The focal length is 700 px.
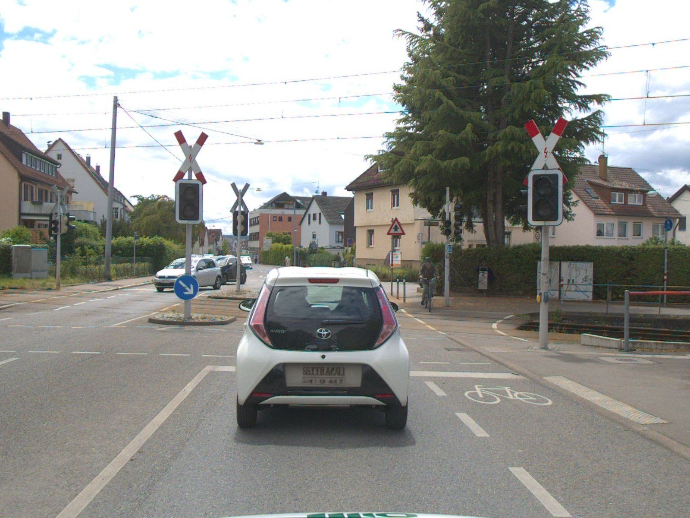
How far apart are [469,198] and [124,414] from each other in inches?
830

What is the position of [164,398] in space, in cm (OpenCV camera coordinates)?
(-201, 148, 773)

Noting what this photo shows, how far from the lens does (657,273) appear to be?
1002 inches

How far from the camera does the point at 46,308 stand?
20701mm

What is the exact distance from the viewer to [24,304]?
71.0 ft

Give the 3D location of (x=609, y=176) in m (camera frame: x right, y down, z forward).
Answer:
(24.02, -7.11, 63.87)

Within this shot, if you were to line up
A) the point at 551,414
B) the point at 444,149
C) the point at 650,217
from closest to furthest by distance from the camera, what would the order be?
the point at 551,414 < the point at 444,149 < the point at 650,217

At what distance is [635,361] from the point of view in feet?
37.7

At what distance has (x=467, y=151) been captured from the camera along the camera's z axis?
25.6 m

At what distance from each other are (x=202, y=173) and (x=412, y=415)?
11.7 metres

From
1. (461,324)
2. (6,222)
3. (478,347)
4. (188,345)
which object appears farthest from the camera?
(6,222)

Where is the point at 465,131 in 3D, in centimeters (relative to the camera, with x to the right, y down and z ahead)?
(415, -416, 2404)

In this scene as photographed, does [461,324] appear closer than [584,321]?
Yes

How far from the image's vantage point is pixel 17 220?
52.4 m

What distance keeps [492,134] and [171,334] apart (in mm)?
17631

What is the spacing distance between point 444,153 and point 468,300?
5.39 metres

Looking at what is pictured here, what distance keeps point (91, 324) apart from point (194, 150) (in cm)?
466

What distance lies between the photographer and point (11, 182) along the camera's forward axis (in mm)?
52256

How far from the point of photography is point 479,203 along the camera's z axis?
2837 cm

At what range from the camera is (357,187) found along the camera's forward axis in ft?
185

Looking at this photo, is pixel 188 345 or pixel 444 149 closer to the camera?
pixel 188 345

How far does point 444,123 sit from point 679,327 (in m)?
10.1

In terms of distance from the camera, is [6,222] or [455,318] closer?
[455,318]
